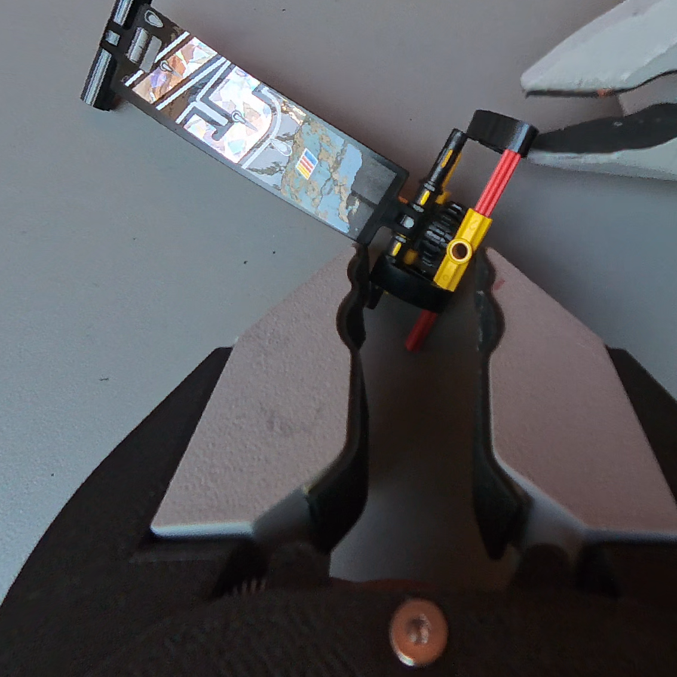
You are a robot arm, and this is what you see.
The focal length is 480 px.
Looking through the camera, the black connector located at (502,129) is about 0.121 m away.
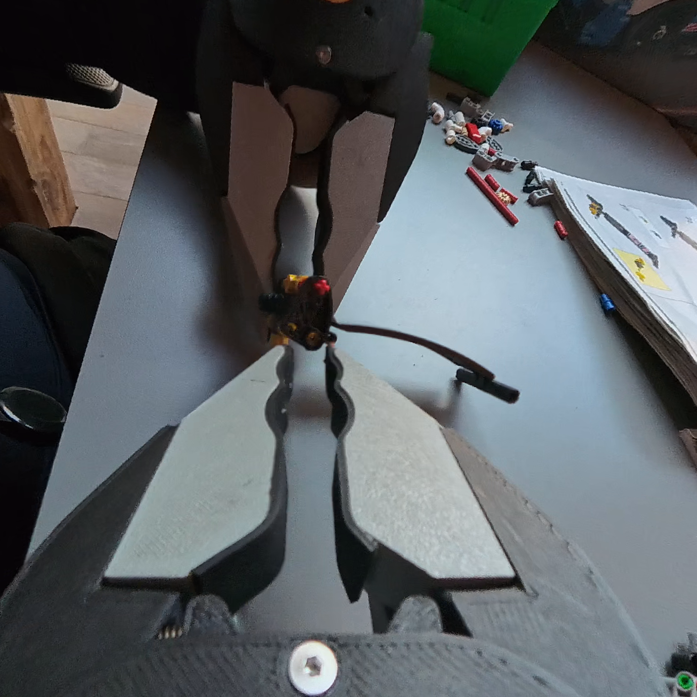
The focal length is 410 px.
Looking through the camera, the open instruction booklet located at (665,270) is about 0.343 m away.
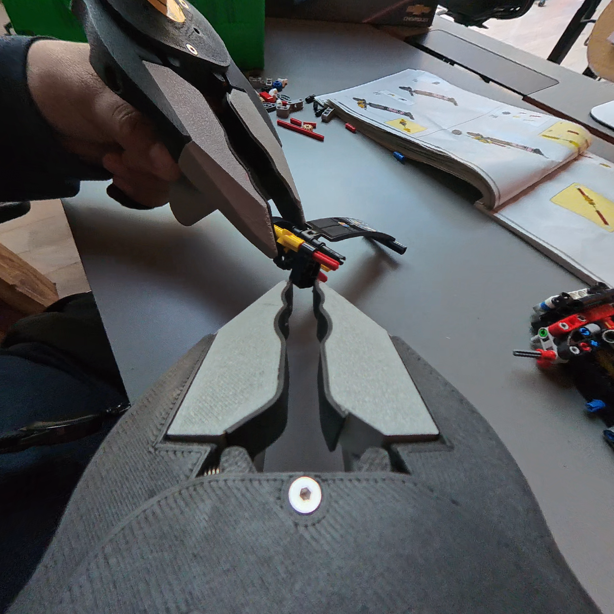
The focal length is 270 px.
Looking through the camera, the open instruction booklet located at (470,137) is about 0.305 m away.
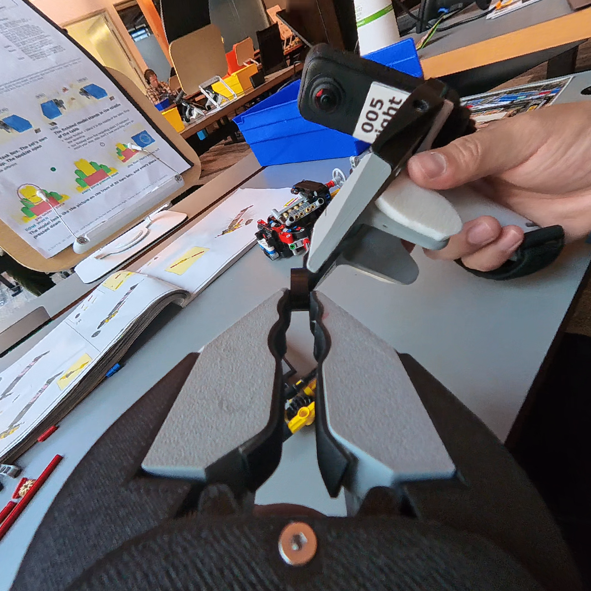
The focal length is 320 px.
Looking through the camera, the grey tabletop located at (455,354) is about 0.195 m away.
